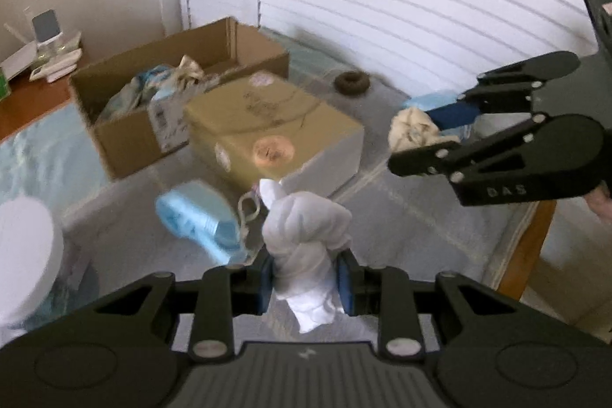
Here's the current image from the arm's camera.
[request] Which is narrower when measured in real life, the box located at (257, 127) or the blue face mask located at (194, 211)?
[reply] blue face mask
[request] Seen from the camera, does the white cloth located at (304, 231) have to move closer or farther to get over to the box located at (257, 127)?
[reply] farther
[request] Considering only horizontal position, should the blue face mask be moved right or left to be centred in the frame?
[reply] right
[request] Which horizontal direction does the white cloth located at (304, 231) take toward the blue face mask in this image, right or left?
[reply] left
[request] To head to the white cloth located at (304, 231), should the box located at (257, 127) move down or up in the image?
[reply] down
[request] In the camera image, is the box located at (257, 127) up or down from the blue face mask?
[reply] up
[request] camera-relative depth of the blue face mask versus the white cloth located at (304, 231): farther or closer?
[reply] farther
